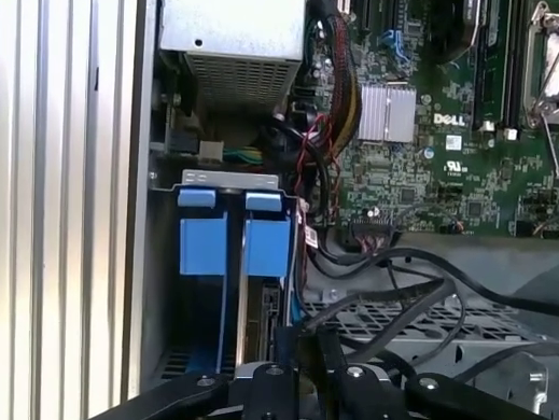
Q: the camera and the point at (179, 49) more than 40 cm apart?
Options: No | Yes
A: No
Q: Depth reading at the point at (421, 67)?
Options: 297 cm | 70 cm | 144 cm | 34 cm
A: 34 cm
Q: Tell me how far into the scene the point at (214, 98) sits, measured from the camera.
Options: 27 cm | 48 cm
A: 27 cm
